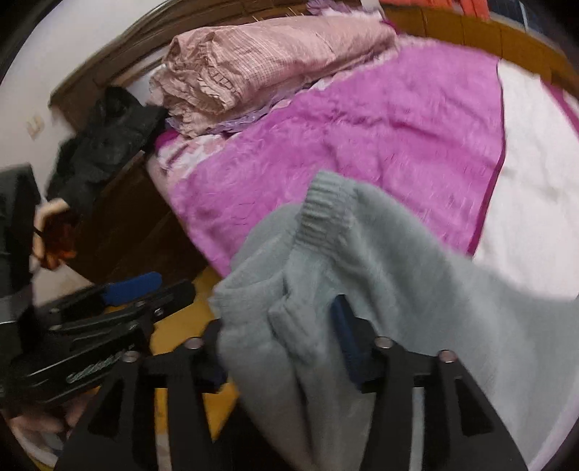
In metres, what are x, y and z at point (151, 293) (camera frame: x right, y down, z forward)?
(-0.091, 0.033, 0.124)

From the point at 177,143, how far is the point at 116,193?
0.762 ft

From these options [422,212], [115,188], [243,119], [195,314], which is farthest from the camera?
[195,314]

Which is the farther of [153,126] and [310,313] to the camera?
[153,126]

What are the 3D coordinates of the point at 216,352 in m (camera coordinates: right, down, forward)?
(-0.029, 0.044, 0.079)

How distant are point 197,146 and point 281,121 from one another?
0.552 ft

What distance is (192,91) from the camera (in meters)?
0.436

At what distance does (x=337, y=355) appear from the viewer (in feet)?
0.353

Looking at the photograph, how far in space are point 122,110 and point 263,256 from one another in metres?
0.790

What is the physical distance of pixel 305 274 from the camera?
0.132 m

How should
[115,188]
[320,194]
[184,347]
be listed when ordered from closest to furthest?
[184,347]
[320,194]
[115,188]

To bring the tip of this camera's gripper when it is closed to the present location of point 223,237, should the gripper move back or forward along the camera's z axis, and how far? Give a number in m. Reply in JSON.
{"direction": "forward", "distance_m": 0.101}

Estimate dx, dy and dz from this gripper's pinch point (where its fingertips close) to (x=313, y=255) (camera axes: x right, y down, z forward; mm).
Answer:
(14, -29, 10)

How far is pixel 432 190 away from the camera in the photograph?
0.181 meters

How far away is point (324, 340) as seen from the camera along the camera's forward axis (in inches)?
4.39

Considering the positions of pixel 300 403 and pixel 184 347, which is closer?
pixel 184 347

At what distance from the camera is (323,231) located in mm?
137

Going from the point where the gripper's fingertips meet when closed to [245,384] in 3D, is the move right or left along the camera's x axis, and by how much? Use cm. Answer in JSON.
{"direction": "left", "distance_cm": 2.5}

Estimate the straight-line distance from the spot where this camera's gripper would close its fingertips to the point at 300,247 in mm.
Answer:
36

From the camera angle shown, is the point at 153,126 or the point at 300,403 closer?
the point at 300,403

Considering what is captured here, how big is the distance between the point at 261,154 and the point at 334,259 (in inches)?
8.77

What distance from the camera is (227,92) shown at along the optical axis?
0.374 m

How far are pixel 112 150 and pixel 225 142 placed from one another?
402mm

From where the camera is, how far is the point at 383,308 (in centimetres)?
11.6

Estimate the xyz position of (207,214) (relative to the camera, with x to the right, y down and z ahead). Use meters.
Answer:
(-0.101, -0.035, 0.258)

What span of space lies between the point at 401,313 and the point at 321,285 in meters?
0.052

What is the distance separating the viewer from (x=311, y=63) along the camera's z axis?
39.9 cm
